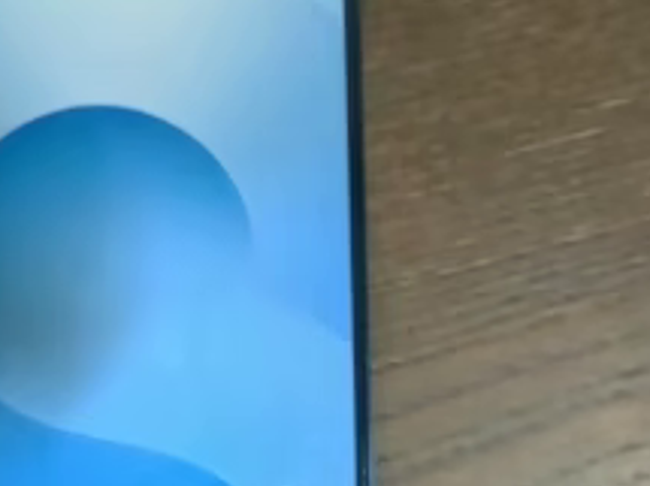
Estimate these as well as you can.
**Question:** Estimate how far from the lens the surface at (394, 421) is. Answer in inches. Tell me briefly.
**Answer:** The camera is separated from the surface at (394, 421) by 6.1 inches.

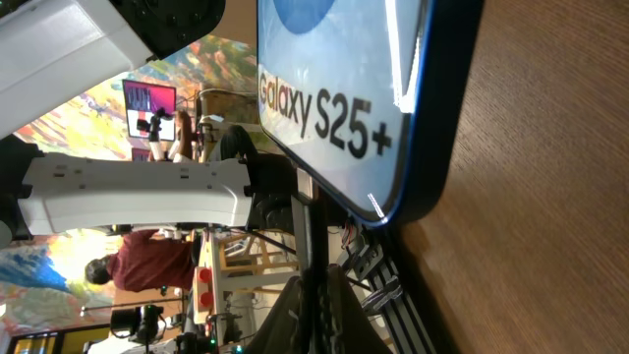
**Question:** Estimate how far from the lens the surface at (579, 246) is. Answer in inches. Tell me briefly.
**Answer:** The camera is separated from the surface at (579, 246) by 8.3 inches.

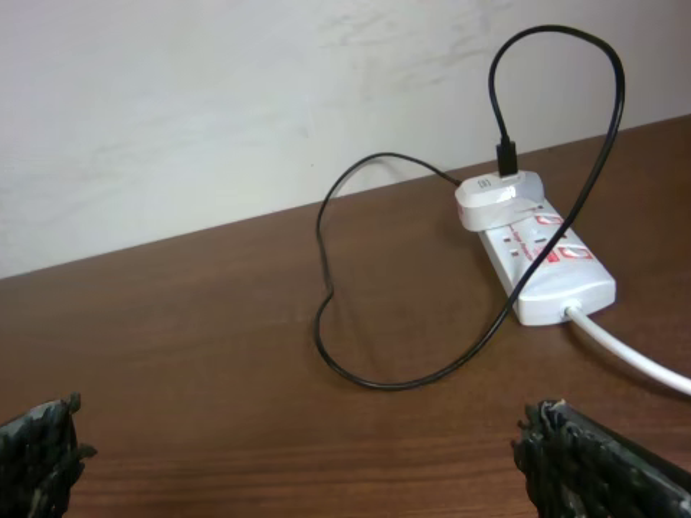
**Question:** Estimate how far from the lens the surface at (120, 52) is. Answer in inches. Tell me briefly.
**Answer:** The camera is separated from the surface at (120, 52) by 20.9 inches.

